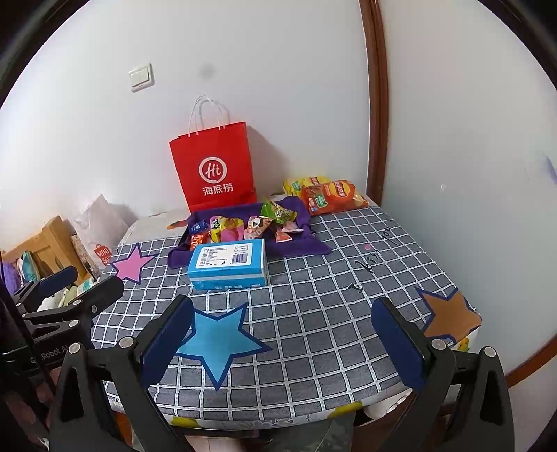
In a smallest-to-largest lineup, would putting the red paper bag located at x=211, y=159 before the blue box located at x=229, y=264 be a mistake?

yes

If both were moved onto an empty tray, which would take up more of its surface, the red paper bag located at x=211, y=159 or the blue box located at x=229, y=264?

the red paper bag

